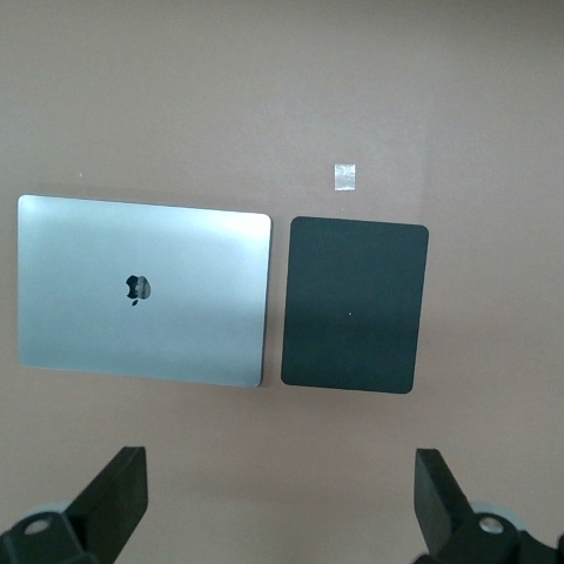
The horizontal and vertical correction to target the silver laptop at (x=133, y=288) is 20 cm left and 3 cm up.
The forward distance from the fingertips along the gripper's pointing direction to the silver laptop at (x=133, y=288) is 39 cm.
